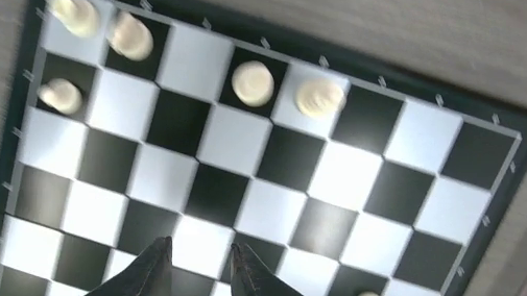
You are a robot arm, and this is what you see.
<question>Rotate the picture 90 degrees anticlockwise: which edge, top or bottom, is the small cream plastic pawn at (x=129, y=39) now closer to?</question>
<answer>Bottom</answer>
<question>Counting pixel rows from the top of the image, which of the white pawn at (x=61, y=94) or the small cream plastic pawn at (x=129, y=39) has the lower row index?</question>
<answer>The small cream plastic pawn</answer>
